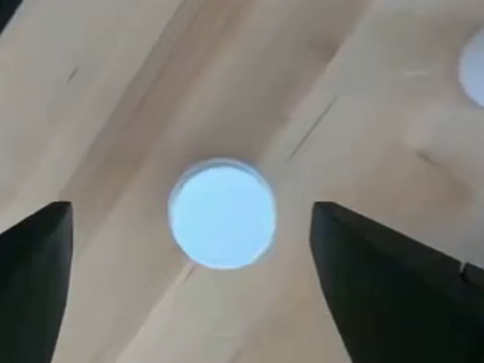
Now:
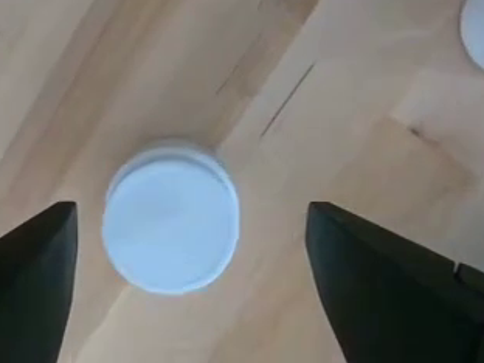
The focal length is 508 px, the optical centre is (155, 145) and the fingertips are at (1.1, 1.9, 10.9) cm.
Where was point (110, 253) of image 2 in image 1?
[177, 240]
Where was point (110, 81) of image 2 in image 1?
[169, 108]
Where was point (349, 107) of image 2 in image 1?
[367, 133]
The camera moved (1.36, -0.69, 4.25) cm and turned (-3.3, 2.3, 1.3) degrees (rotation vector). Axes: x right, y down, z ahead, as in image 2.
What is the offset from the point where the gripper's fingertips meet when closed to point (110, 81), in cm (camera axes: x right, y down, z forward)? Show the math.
Match in image 1: (169, 108)
Lens distortion: small
With the camera's turn undone = (169, 108) rotated by (3.3, -2.3, -1.3) degrees = (147, 78)
Disparity in x = 147 − 110 = 37 px
Pixels from centre = 147 − 155 = -8 px
Depth = (focal length × move right − pixels from centre × move ahead) / disparity = (508 × 1.36 − (-8) × 4.25) / 37 = (690.88 − (-34)) / 37 = 724.88 / 37 = 19.6 cm
Right of the camera = (x − centre x) × depth / focal length = (110 − 155) × 19.6 / 508 = -1.7 cm
Down from the camera = (y − centre y) × depth / focal length = (81 − 145) × 19.6 / 508 = -2.5 cm
Offset = (right, down, depth) − fingertips = (-1.7, -2.5, 19.6) − (1.1, 1.9, 10.9) = (-2.8, -4.4, 8.7) cm
Would closing now pinch that exact spot? no
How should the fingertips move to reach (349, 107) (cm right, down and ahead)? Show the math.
Match in image 1: (367, 133)
Lens distortion: small
With the camera's turn undone = (367, 133) rotated by (3.3, -2.3, -1.3) degrees = (343, 100)
Disparity in y = 100 − 107 = -7 px, too small to triangulate
Depth ≈ 19.2 cm
Right of the camera = (x − centre x) × depth / focal length = (349 − 155) × 19.2 / 508 = 7.3 cm
Down from the camera = (y − centre y) × depth / focal length = (107 − 145) × 19.2 / 508 = -1.4 cm
Offset = (right, down, depth) − fingertips = (7.3, -1.4, 19.2) − (1.1, 1.9, 10.9) = (6.2, -3.3, 8.3) cm
Would closing now pinch that exact spot? no
